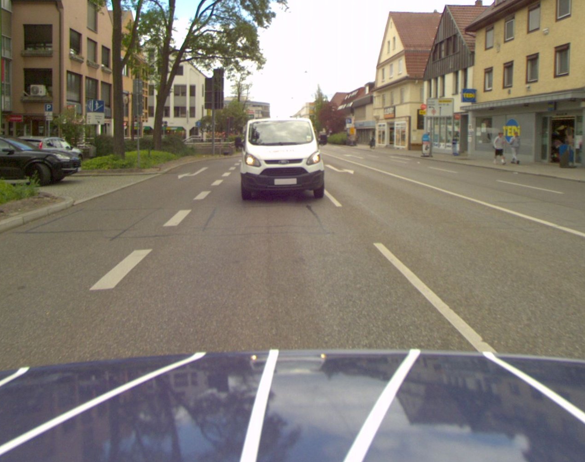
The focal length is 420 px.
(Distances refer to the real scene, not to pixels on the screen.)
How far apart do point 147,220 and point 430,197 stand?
272 inches

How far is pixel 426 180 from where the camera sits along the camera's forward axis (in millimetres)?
14522

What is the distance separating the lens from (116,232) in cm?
735

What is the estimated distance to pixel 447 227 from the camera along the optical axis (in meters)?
7.50

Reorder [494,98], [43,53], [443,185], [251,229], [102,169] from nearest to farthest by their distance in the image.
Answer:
[251,229]
[443,185]
[102,169]
[494,98]
[43,53]

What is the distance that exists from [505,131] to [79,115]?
26901 millimetres

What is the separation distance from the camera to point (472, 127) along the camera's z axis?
92.5 ft

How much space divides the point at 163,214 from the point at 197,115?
58.4 meters

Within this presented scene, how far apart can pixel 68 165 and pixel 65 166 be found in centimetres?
20

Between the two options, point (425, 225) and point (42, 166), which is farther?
point (42, 166)

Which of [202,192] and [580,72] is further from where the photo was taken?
[580,72]

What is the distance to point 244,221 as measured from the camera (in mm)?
8182

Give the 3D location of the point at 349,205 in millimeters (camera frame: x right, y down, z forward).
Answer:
(1278, -621, 9710)

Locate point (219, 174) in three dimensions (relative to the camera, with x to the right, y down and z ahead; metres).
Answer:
(-3.13, -2.39, 17.37)

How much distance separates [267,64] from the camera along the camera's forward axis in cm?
2405

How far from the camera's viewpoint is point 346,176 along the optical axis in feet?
52.5

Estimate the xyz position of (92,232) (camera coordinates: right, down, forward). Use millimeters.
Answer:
(-3620, 1, 7529)

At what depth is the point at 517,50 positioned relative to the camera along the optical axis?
2251 cm

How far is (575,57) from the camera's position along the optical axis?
18.3m

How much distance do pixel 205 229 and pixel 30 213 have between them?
3.82m

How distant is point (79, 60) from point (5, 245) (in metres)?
29.6

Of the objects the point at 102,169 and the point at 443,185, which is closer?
the point at 443,185

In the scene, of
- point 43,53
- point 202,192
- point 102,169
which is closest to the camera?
point 202,192
